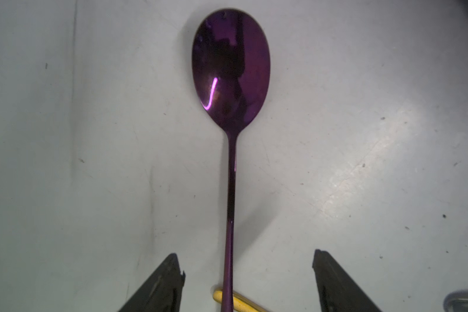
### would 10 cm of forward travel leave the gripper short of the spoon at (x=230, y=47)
No

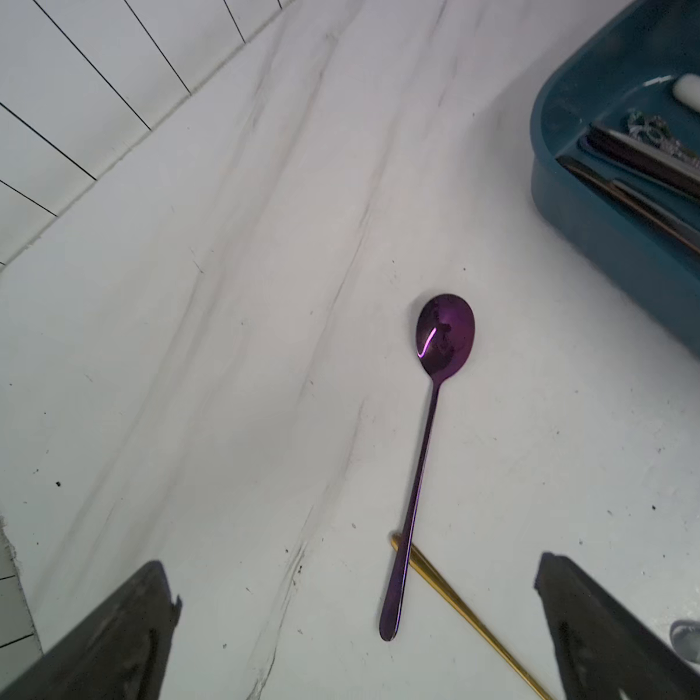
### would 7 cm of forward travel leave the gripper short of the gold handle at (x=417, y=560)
Yes

